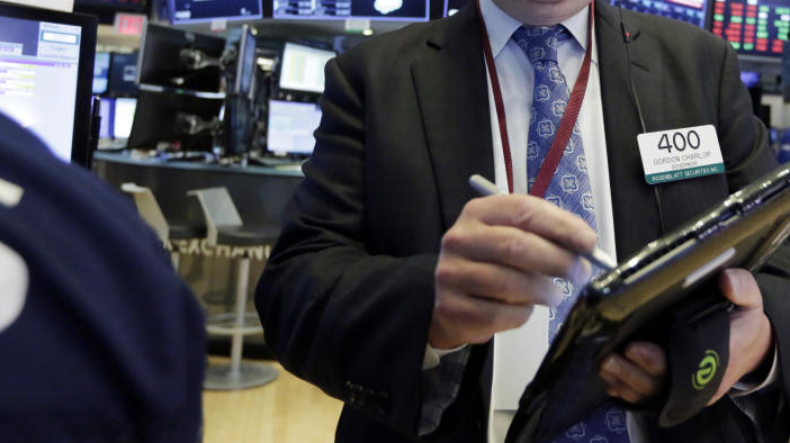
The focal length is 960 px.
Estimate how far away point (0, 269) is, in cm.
50.6
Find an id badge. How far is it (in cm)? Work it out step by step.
Pixel: (680, 154)
Edges: (643, 157), (720, 150)
Size in pixels = √((720 - 643)² + (157 - 150)²) = 77 px
True size ≈ 8.5 cm
Depth = focal length · true size / size in pixels = 960 · 8.5 / 77 = 106.0 cm
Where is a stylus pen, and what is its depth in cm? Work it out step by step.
Pixel: (590, 255)
Edges: (470, 178), (616, 267)
Size in pixels = √((616 - 470)² + (267 - 178)²) = 171 px
True size ≈ 13.6 cm
Depth = focal length · true size / size in pixels = 960 · 13.6 / 171 = 76.4 cm
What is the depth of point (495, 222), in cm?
77.9
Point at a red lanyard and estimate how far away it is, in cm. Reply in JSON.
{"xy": [565, 118], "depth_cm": 104.7}
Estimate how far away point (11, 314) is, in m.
0.504
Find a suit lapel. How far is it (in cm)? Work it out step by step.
Pixel: (628, 123)
Edges: (615, 8), (635, 251)
Size in pixels = √((635 - 615)² + (251 - 8)²) = 244 px
True size ≈ 27.4 cm
Depth = focal length · true size / size in pixels = 960 · 27.4 / 244 = 107.8 cm
